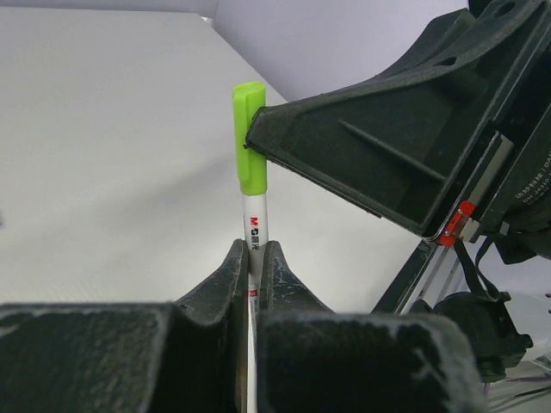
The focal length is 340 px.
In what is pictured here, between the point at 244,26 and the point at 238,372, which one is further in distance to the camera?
the point at 244,26

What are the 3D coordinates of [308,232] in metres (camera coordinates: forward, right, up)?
(0.512, 0.051, -0.036)

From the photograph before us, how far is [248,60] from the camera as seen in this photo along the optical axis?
2.553ft

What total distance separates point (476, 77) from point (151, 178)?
0.392 metres

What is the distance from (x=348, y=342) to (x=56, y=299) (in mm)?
356

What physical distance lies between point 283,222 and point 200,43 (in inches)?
17.53

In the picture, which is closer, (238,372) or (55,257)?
(238,372)

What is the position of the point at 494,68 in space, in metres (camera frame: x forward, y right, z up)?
(0.131, 0.087, 0.055)

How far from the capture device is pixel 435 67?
0.128m

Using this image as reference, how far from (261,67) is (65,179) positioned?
0.519 metres

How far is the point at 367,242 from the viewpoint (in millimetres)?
561

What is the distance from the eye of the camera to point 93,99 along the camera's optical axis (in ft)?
1.559

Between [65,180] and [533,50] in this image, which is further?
[65,180]

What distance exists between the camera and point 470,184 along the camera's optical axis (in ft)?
0.428

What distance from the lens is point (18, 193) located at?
0.352 meters

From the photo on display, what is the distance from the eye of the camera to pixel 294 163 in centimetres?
12.8

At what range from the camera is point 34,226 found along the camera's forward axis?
339 mm

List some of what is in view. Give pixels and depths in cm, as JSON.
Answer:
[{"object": "cap", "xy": [250, 173], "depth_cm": 12.9}, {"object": "pen", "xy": [256, 222], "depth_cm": 13.4}]
